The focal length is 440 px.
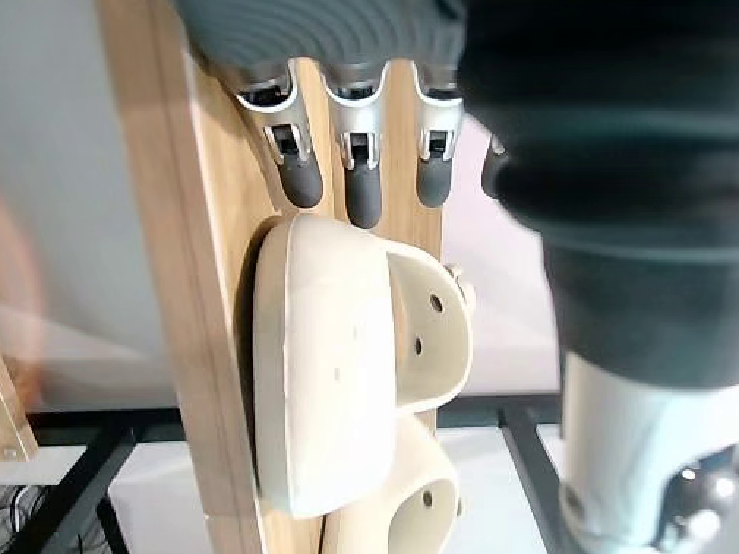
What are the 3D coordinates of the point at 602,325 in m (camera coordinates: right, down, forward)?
(0.031, 0.007, 0.059)

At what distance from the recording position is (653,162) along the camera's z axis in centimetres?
4.8

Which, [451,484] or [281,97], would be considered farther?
[451,484]

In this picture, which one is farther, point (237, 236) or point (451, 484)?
point (451, 484)

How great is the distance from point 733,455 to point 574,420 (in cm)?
2.1

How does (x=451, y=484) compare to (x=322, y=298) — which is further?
(x=451, y=484)

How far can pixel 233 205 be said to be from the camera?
90 millimetres

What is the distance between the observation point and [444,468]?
0.765ft

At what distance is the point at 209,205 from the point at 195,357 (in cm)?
3.2

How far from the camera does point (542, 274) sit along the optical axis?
0.37 meters

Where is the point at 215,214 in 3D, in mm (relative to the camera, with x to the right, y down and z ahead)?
(-28, -11, 82)

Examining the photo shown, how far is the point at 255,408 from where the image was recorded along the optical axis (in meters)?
0.10

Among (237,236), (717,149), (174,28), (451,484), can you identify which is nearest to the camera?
(717,149)

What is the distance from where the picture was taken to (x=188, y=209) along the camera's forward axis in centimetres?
7.8

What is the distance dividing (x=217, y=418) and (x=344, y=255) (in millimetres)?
46

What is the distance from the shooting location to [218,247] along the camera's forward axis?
0.08m

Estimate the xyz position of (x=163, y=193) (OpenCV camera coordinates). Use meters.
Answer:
(-0.035, -0.014, 0.076)

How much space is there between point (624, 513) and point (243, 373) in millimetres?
74

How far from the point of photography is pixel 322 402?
0.317 ft

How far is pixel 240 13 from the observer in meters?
0.06

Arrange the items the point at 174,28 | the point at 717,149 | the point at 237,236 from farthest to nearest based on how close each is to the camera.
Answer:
the point at 237,236 > the point at 174,28 > the point at 717,149

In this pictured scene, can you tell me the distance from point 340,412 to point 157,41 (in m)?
0.08
